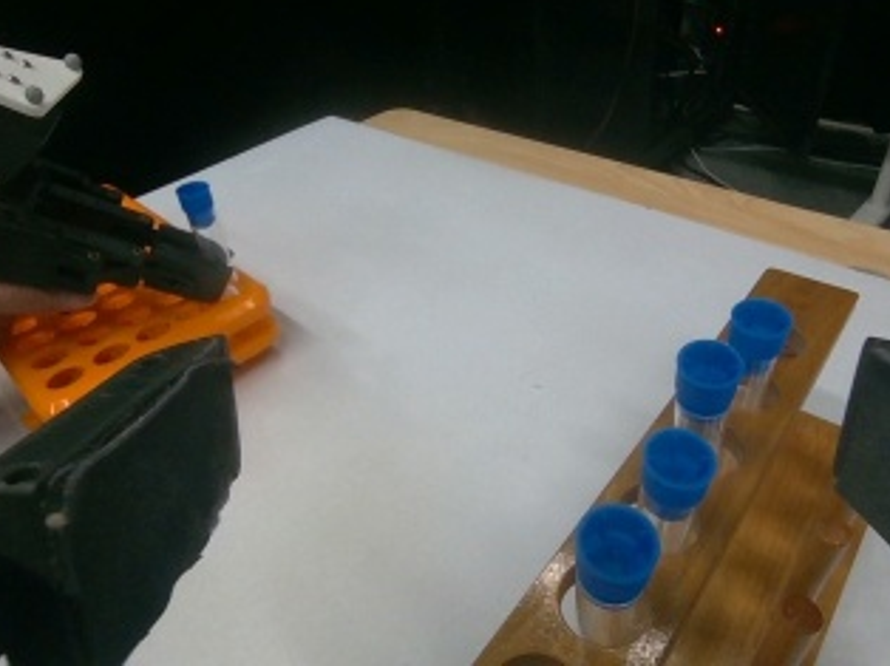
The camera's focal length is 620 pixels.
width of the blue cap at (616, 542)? 1.6 centimetres, roughly.
